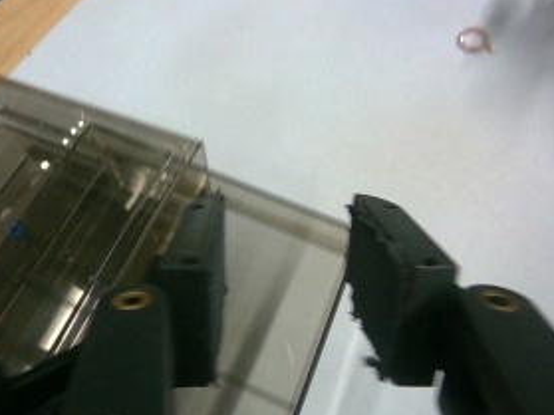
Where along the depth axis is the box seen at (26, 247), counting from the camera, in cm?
25.3

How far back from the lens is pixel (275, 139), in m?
0.316

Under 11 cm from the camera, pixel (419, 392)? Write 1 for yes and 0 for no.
0

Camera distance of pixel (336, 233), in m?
0.283

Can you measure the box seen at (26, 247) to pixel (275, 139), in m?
0.180

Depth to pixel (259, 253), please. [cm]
27.5

